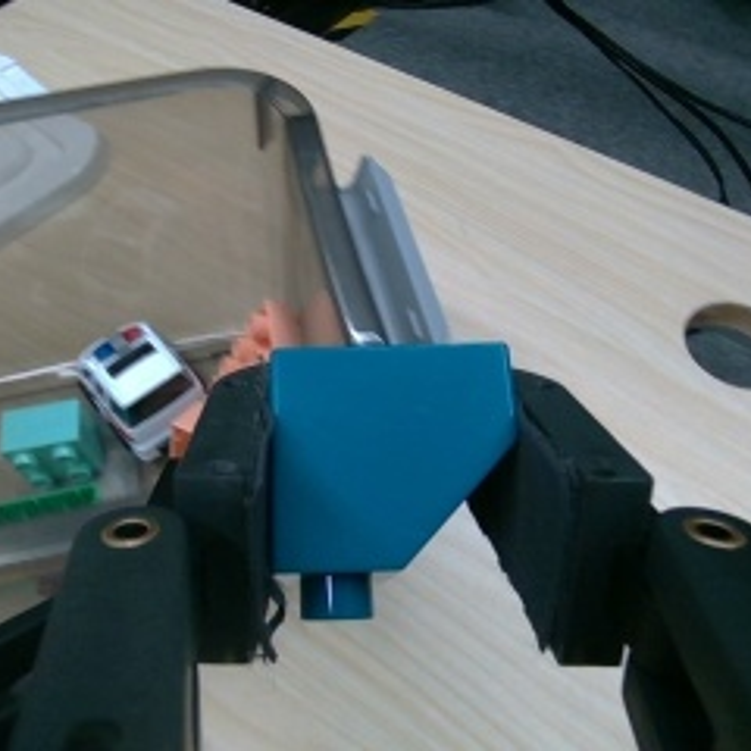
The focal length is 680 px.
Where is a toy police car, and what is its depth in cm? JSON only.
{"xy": [139, 377], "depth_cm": 27.1}
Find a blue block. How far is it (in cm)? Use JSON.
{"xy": [383, 455], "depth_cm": 8.9}
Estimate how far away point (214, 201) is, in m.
0.273
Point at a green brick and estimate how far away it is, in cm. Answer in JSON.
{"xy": [51, 439], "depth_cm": 26.6}
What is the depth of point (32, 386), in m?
0.321
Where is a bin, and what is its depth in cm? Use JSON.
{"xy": [289, 142], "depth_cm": 21.8}
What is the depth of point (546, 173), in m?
0.385
